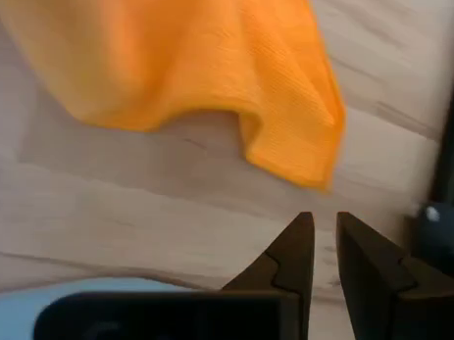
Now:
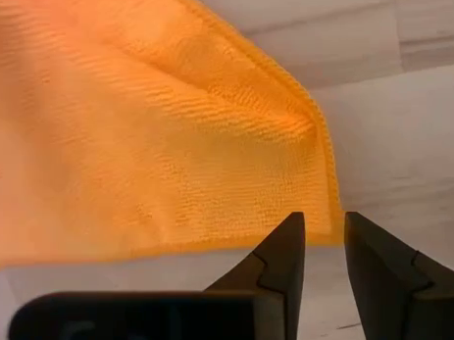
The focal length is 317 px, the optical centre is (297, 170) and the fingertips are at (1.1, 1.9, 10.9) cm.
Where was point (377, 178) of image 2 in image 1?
[340, 161]
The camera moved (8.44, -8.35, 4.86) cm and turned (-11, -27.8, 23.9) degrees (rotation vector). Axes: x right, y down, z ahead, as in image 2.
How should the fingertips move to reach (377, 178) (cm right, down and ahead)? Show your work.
In image 1: (340, 161)
Lens distortion: small
With the camera's turn undone = (340, 161) rotated by (11, 27.8, -23.9) degrees = (498, 32)
Shift in y = 32 - 178 = -146 px
Pixels from centre = 32 - 170 = -138 px
Depth = (focal length · move down - pixels from centre · move ahead) / shift = (317 · (-8.35) - (-138) · 4.86) / (-146) = (-2646.95 - (-670.68)) / (-146) = -1976.27 / (-146) = 13.5 cm
Right of the camera = (x - centre x) · depth / focal length = (377 - 297) · 13.5 / 317 = 3.4 cm
Down from the camera = (y - centre y) · depth / focal length = (178 - 170) · 13.5 / 317 = 0.3 cm
Offset = (right, down, depth) - fingertips = (3.4, 0.3, 13.5) - (1.1, 1.9, 10.9) = (2.3, -1.6, 2.6) cm
Between the fingers? no
